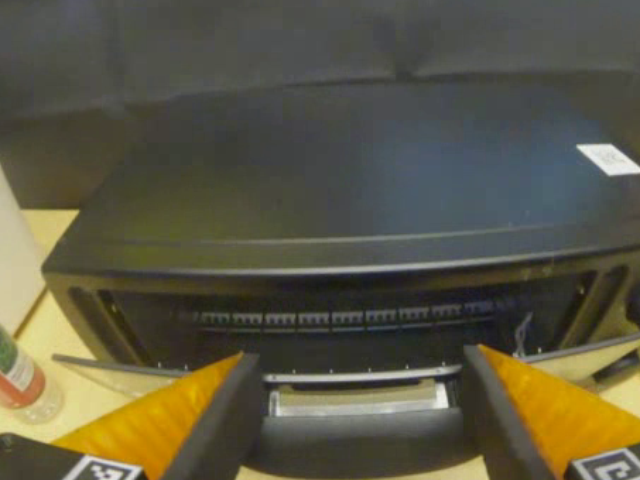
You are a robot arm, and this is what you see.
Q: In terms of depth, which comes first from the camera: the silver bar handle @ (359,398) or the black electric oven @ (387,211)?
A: silver bar handle
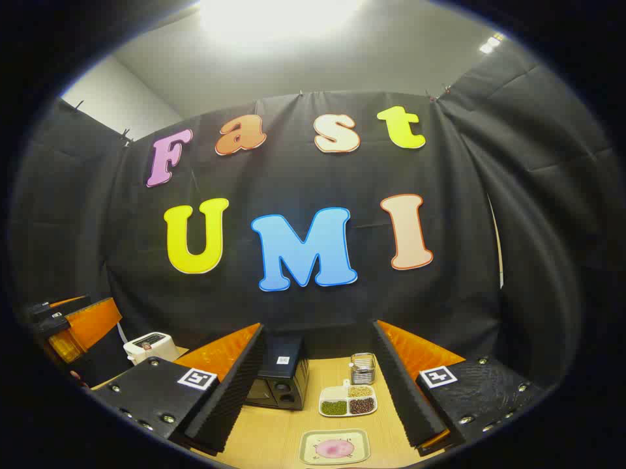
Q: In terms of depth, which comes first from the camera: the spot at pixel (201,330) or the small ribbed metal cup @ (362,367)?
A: small ribbed metal cup @ (362,367)
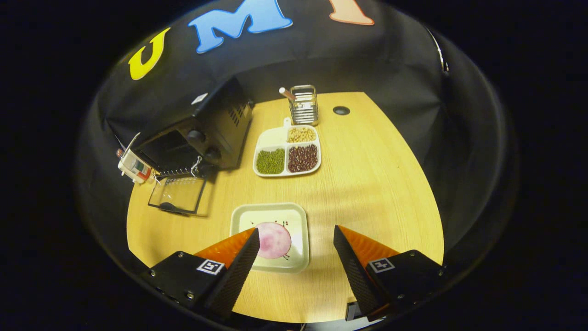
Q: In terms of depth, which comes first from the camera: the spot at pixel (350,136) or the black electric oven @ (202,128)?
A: black electric oven @ (202,128)
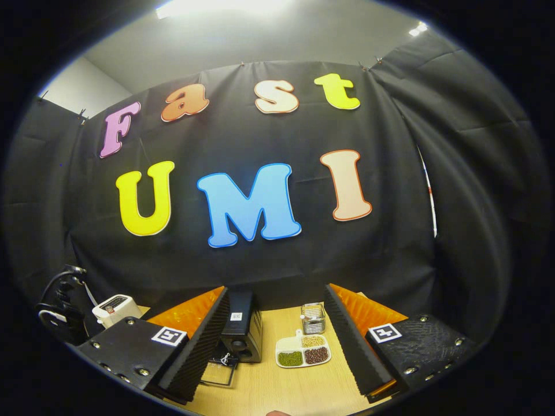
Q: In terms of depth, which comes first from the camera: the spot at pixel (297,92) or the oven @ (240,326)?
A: oven @ (240,326)
